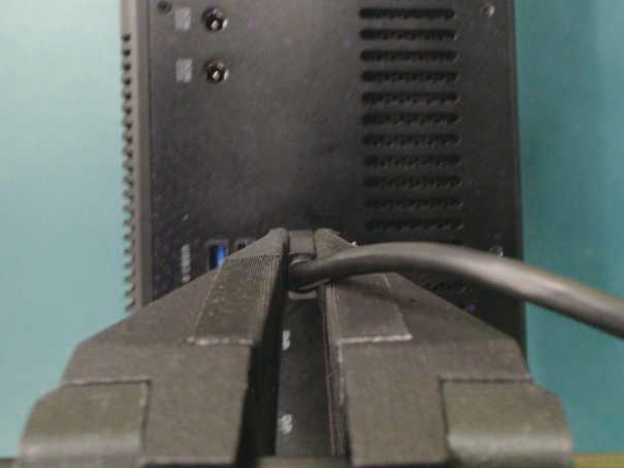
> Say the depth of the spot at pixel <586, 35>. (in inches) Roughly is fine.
~14in
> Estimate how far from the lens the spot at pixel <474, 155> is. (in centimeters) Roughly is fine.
~21cm
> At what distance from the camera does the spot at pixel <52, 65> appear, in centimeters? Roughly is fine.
~31cm
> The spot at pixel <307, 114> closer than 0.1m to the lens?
no
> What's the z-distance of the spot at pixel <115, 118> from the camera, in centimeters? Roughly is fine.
~32cm
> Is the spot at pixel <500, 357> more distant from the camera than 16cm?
no
